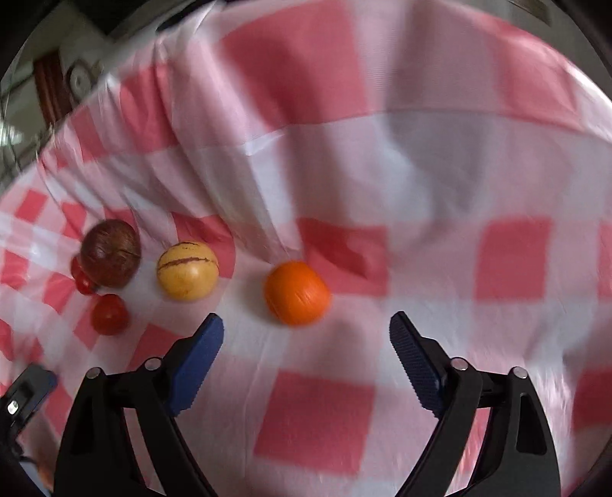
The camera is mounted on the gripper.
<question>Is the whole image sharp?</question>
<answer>No, the image looks somewhat soft, and the cloth is blurry in places.</answer>
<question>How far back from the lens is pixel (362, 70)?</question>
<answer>Approximately 7.0 cm</answer>
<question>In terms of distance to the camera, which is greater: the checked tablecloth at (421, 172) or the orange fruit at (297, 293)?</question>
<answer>The orange fruit</answer>
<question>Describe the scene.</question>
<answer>Several round fruits or fruit-like items rest on a checked cloth, grouped toward the left and middle of the view. Dark gripper fingers reach in from the bottom edge. Part of a cluttered background shows at the upper left.</answer>
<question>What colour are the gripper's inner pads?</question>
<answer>Dark blue</answer>
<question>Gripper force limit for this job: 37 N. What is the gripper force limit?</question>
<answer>37 N</answer>
